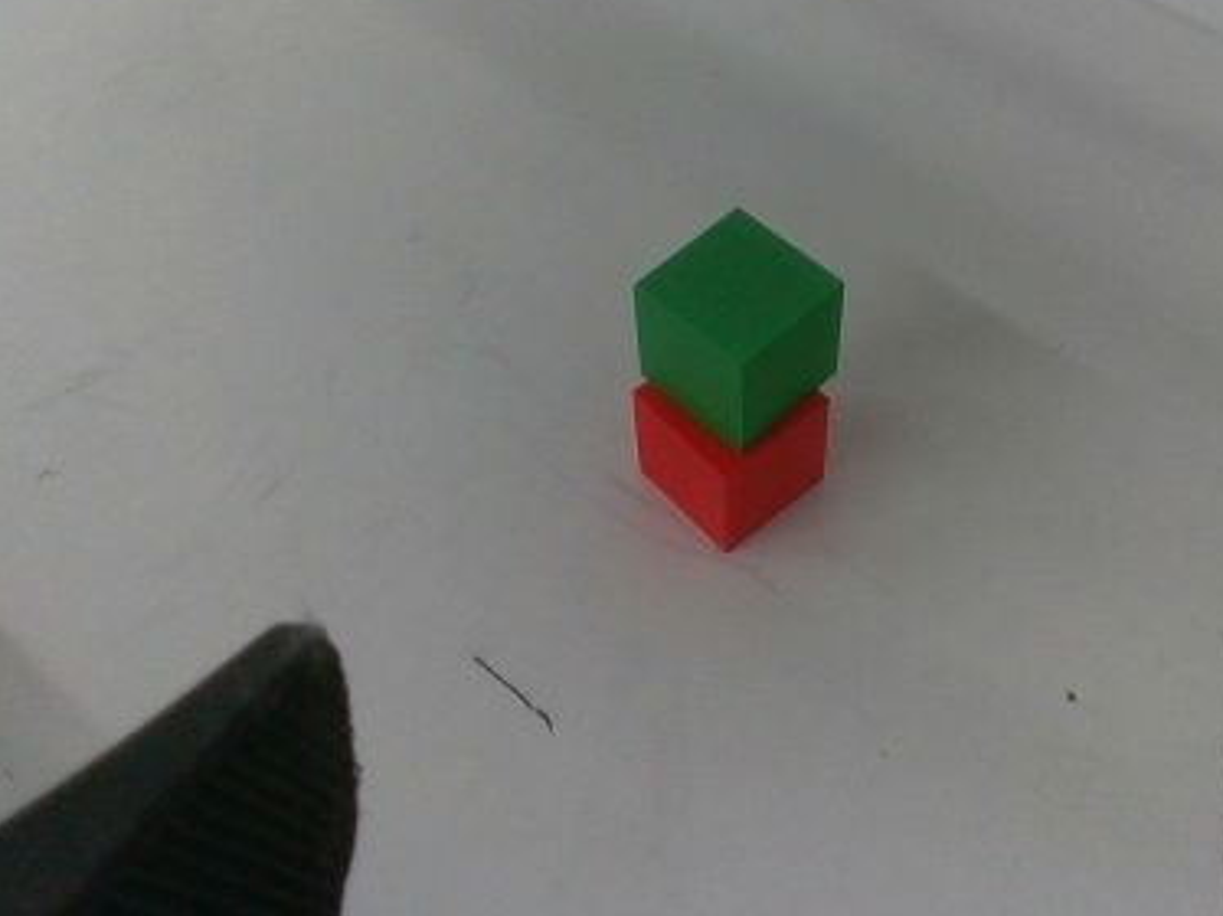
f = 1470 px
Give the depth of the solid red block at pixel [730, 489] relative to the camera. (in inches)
19.9 inches

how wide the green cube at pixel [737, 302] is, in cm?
6.8 centimetres

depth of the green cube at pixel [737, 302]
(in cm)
47.2 centimetres

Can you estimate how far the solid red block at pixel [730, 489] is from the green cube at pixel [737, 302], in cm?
7.2 centimetres

